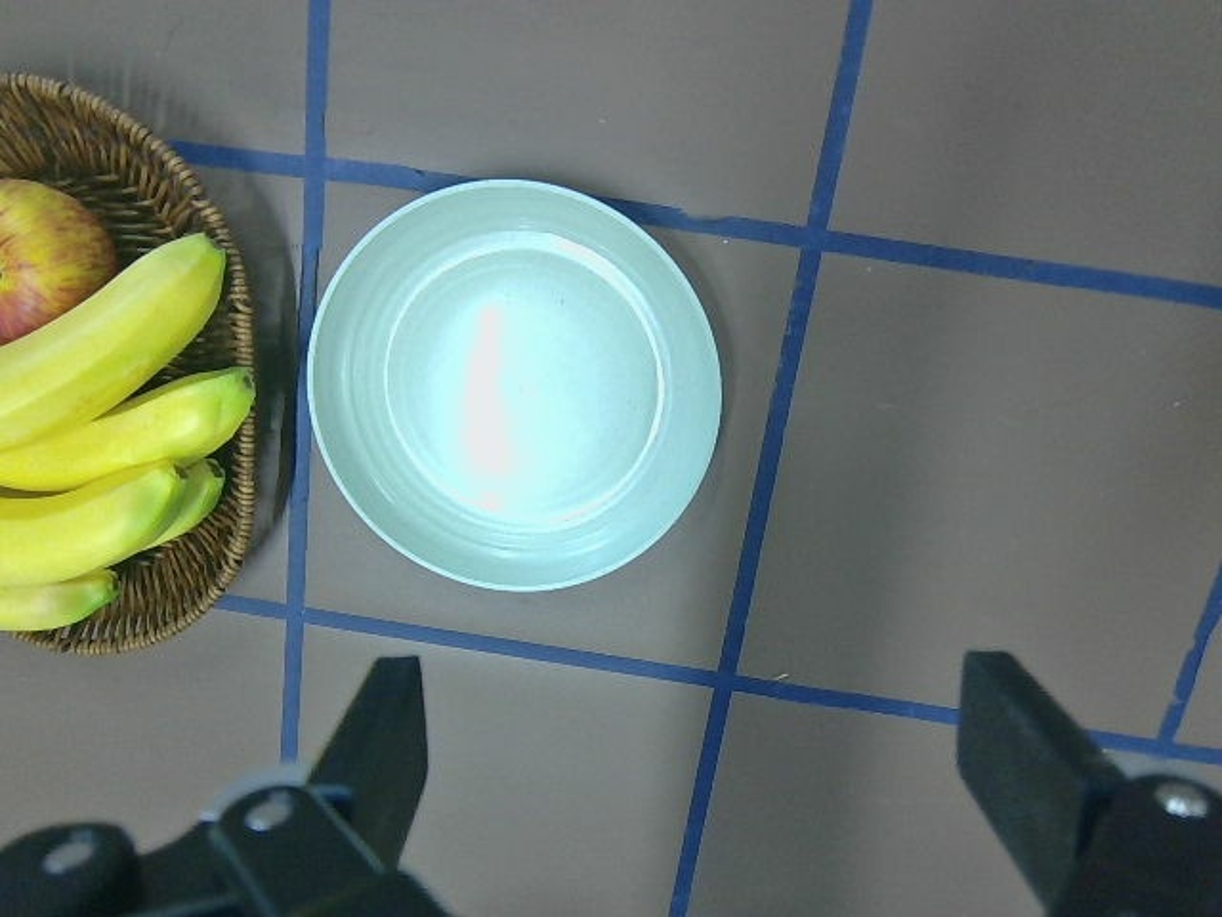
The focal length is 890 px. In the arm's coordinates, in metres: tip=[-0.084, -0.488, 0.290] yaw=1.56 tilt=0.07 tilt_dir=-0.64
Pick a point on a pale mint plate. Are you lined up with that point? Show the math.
Pale mint plate: at (516, 377)
Where the gripper would land: (687, 385)
Error right in the image ≈ -0.083 m
Error up in the image ≈ 0.003 m
Image right, in the arm's axes = (cos(yaw), sin(yaw)) = (cos(1.56), sin(1.56)) = (0.011, 1.000)
Image up, in the arm's axes = (-sin(yaw), cos(yaw)) = (-1.000, 0.011)
Move = error right · image right + error up · image up = -0.083 · (0.011, 1.000) + 0.003 · (-1.000, 0.011) = (-0.004, -0.083) m
Target = tip + move = (-0.084, -0.488) + (-0.004, -0.083) = (-0.088, -0.571) m
Distance to move = √((-0.004)² + (-0.083)²) = 0.083 m
Lined up (within 0.02 m)? 0.083 ≥ 0.02, so no
